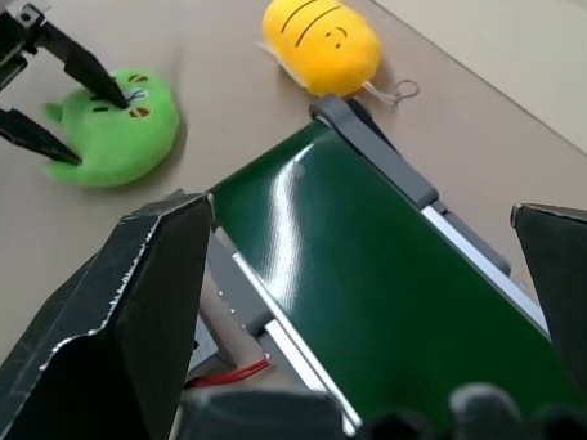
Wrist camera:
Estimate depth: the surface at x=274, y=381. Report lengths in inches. 10.7in.
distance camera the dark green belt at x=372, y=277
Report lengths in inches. 8.7in.
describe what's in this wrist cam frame A small conveyor with a dark green belt sits on a beige surface, with a yellow plush near its far end and a green plush at a black gripper on the left, while dark jaws show at the frame edges.
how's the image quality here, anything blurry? The image is a bit soft overall, and the dark parts at the bottom edge are clearly out of focus.
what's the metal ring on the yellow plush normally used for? It's for attaching the plush to keys or a bag.
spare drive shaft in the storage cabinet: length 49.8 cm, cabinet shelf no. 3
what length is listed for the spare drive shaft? 49.8 cm
